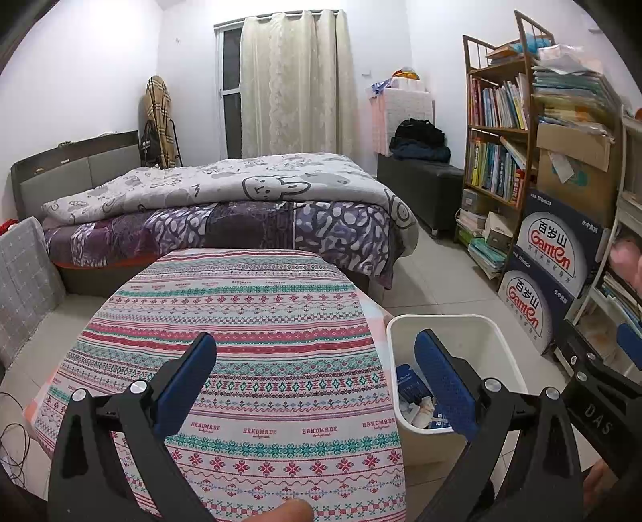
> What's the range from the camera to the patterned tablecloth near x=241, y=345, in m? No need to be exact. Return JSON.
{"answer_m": 0.36}
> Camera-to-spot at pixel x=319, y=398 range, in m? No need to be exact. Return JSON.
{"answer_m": 0.28}
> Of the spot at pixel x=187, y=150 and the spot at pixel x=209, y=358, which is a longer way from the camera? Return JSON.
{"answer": "spot at pixel x=187, y=150"}
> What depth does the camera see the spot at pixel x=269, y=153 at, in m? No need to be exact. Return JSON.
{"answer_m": 2.38}
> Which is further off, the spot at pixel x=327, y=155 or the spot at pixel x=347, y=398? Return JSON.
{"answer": "spot at pixel x=327, y=155"}
